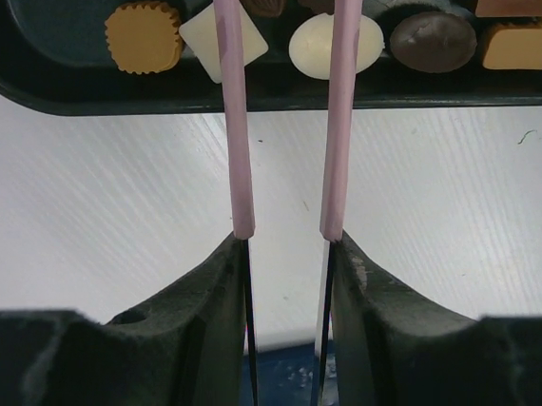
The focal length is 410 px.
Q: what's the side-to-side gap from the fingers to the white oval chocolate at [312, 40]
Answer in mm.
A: right: 10 mm
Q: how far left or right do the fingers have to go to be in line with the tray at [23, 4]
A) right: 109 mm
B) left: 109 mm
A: B
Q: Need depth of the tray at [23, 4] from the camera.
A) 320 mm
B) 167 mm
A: B
